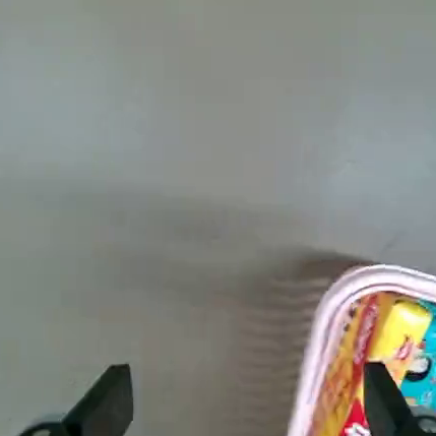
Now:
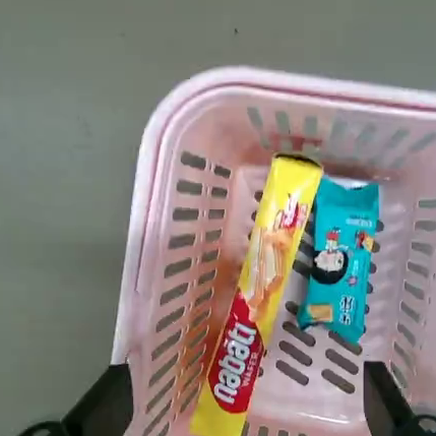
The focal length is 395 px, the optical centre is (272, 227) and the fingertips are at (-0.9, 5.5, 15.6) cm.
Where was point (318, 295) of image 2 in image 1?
[407, 389]
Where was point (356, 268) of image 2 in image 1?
out of view
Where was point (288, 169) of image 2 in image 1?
[405, 315]
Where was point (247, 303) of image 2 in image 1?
[364, 410]
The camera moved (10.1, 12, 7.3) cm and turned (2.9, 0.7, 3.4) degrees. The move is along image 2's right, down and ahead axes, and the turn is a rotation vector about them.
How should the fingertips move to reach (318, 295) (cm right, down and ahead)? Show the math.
Match in image 1: (407, 389)
Lens distortion: small
With the camera's turn undone = (407, 389) rotated by (-2.9, -0.7, -3.4) degrees = (415, 404)
Disparity in y = 404 - 295 = 109 px
Pixels from centre = 404 - 227 = 177 px
Depth = (focal length * move down - pixels from centre * move ahead) / disparity = (395 * 12 - 177 * 7.3) / 109 = (4740 - 1292.1) / 109 = 3447.9 / 109 = 31.6 cm
Right of the camera = (x - centre x) * depth / focal length = (318 - 272) * 31.6 / 395 = 3.7 cm
Down from the camera = (y - centre y) * depth / focal length = (295 - 227) * 31.6 / 395 = 5.4 cm
Offset = (right, down, depth) - fingertips = (3.7, 5.4, 31.6) - (-0.9, 5.5, 15.6) = (4.6, -0.1, 16.0) cm
Would closing now pinch that exact spot? no
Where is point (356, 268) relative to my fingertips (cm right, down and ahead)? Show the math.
Match in image 1: out of view, so can't triangulate
Estimated depth: about 30.8 cm
Right of the camera = (x - centre x) * depth / focal length = (356 - 272) * 30.8 / 395 = 6.5 cm
Down from the camera = (y - centre y) * depth / focal length = (268 - 227) * 30.8 / 395 = 3.2 cm
Offset = (right, down, depth) - fingertips = (6.5, 3.2, 30.8) - (-0.9, 5.5, 15.6) = (7.4, -2.3, 15.2) cm
Would closing now pinch that exact spot? no
